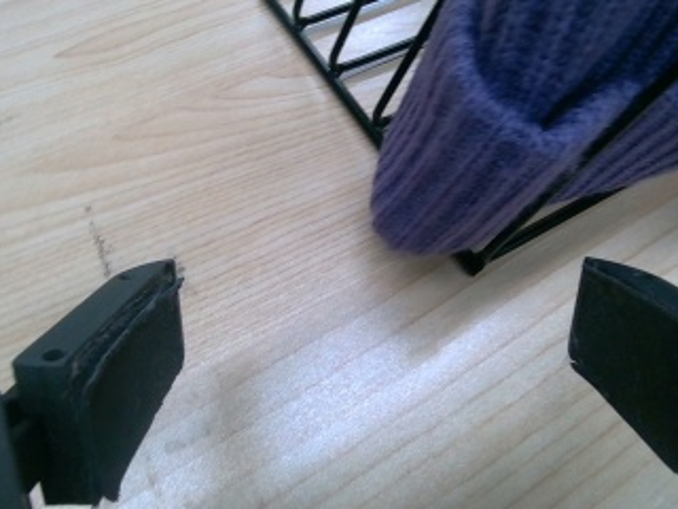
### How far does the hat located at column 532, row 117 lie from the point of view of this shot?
The hat located at column 532, row 117 appears at a camera distance of 9.3 cm.

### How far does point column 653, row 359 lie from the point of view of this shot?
Point column 653, row 359 appears at a camera distance of 7.6 cm.

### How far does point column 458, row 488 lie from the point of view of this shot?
Point column 458, row 488 appears at a camera distance of 12.1 cm.

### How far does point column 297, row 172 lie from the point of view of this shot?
Point column 297, row 172 appears at a camera distance of 16.5 cm.

